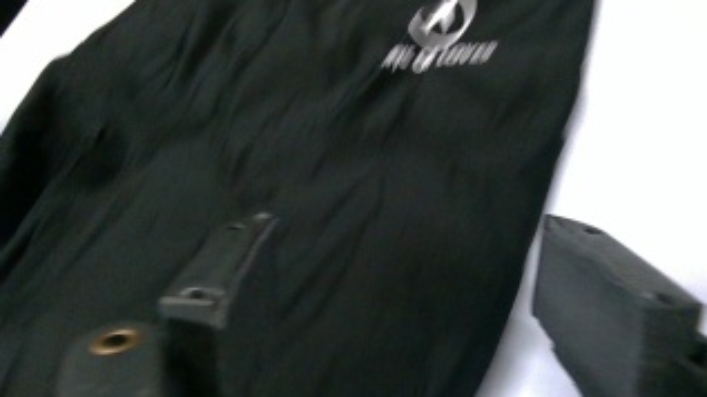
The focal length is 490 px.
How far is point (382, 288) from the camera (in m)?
0.164
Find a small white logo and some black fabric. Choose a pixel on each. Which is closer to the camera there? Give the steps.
Small white logo: at (440, 23), depth ≈ 21.1 cm
Black fabric: at (235, 105), depth ≈ 24.6 cm
Depths: 21.1 < 24.6
Closer to the camera: small white logo
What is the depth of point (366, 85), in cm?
21.3
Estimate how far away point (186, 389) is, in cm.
6.8
